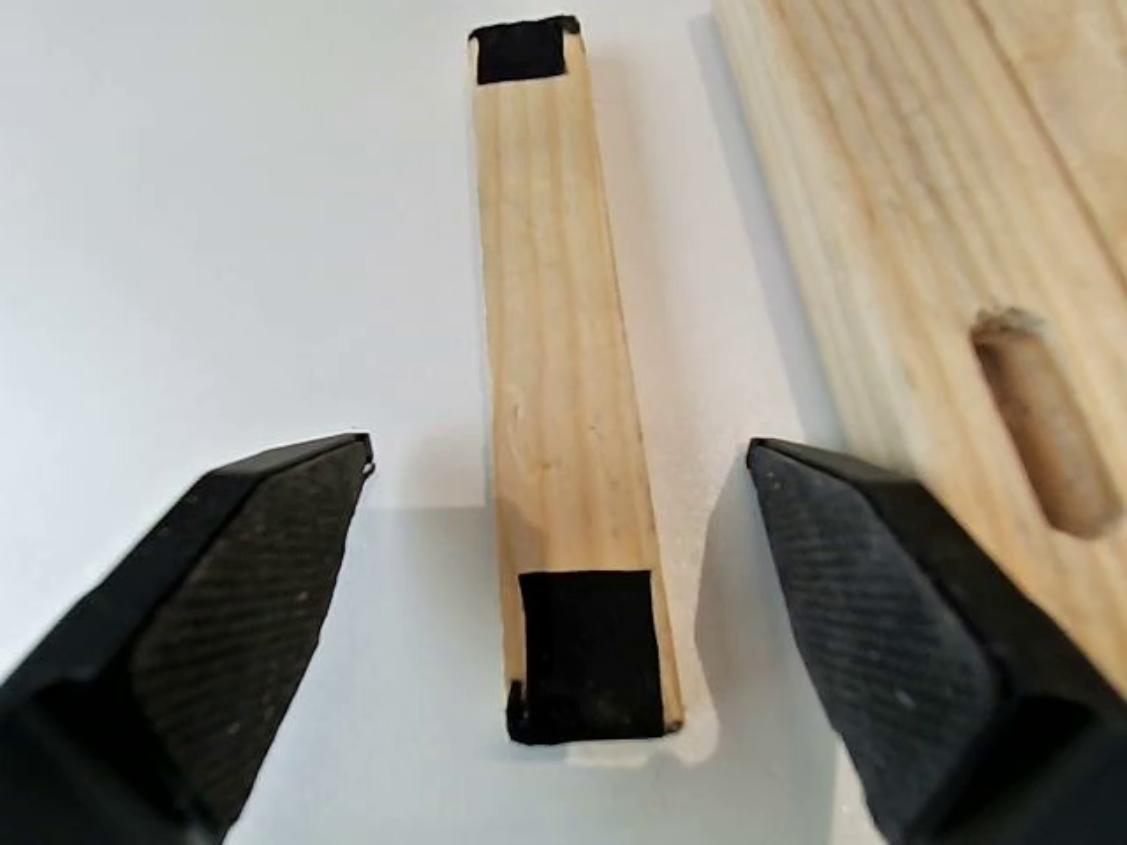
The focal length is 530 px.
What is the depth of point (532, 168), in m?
0.12
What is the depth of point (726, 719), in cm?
8.9
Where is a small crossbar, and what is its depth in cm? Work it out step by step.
Pixel: (567, 442)
Endpoints: (488, 388), (635, 374)
Size in pixels = √((635 − 488)² + (388 − 374)²) = 148 px
True size ≈ 2.8 cm
Depth = focal length × true size / size in pixels = 530 × 2.8 / 148 = 10.0 cm
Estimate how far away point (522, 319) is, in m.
0.10
